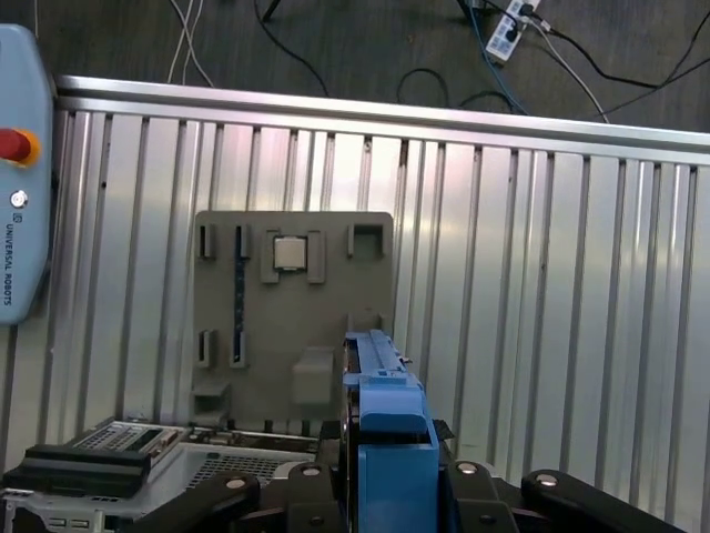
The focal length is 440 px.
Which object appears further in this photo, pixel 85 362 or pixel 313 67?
pixel 313 67

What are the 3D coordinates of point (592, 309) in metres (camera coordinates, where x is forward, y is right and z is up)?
(0.475, 0.261, -0.041)

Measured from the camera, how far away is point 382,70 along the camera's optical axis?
1.319 meters

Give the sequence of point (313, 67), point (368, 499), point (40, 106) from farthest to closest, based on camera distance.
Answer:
point (313, 67), point (40, 106), point (368, 499)

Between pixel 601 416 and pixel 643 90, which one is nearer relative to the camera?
pixel 601 416

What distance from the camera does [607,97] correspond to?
1.344 metres

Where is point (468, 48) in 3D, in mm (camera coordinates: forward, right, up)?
(1324, 352, 676)

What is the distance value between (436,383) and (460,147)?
256mm

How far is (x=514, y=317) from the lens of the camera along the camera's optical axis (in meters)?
0.474

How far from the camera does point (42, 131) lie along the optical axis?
0.431 metres

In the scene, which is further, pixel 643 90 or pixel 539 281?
pixel 643 90

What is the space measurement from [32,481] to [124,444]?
90 millimetres

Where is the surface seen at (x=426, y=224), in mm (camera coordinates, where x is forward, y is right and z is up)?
(475, 80, 50)

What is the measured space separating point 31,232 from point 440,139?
0.428 metres

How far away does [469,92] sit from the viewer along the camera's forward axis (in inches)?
52.10

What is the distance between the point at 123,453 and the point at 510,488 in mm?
320

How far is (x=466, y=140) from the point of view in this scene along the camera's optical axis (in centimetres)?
47.6

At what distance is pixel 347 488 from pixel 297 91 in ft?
4.413

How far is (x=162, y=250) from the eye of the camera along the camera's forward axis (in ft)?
1.538

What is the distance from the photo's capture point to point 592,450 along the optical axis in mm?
472

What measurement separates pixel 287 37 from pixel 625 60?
1.041m

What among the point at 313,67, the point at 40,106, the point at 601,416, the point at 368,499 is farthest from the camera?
the point at 313,67

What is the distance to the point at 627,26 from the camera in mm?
1348
